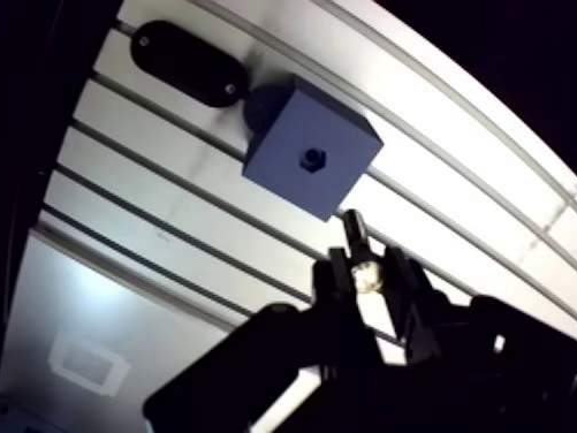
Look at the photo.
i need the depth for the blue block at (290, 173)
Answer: 31.5 centimeters.
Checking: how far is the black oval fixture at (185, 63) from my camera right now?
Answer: 33.2 centimeters.
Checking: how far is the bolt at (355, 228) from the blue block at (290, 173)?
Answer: 13.3 centimeters.
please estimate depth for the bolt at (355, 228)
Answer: 19.0 centimeters.
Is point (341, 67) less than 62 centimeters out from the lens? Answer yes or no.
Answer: Yes.
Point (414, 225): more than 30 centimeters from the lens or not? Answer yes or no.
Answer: Yes.
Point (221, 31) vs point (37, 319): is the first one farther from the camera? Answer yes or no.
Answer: No.
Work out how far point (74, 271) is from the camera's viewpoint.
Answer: 42.3 centimeters.
